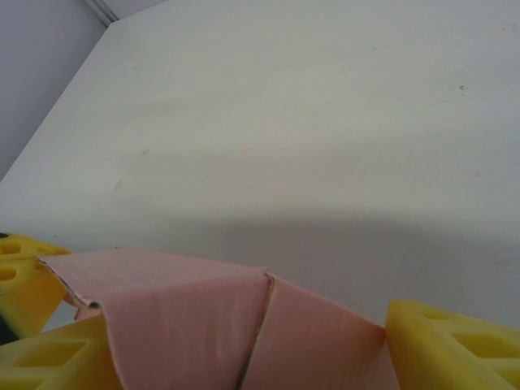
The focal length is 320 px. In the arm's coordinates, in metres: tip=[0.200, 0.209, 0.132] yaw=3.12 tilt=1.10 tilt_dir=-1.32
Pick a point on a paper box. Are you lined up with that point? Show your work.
Paper box: at (179, 301)
Going straight down, the gripper lands at: (265, 315)
Gap right in the picture ≈ 0.000 m
Gap up in the picture ≈ -0.004 m
Picture right, in the arm's axes = (cos(yaw), sin(yaw)) = (cos(3.12), sin(3.12)) = (-1.000, 0.022)
Picture up, in the arm's axes = (-sin(yaw), cos(yaw)) = (-0.022, -1.000)
Move = gap right * picture right + gap up * picture up = 0.000 * (-1.000, 0.022) + (-0.004) * (-0.022, -1.000) = (0.000, 0.004) m
Target = tip + move = (0.200, 0.209) + (0.000, 0.004) = (0.200, 0.213) m
Distance to move = sqrt(0.000^2 + 0.004^2) = 0.004 m
Lined up (within 0.02 m)? 0.004 < 0.02, so yes
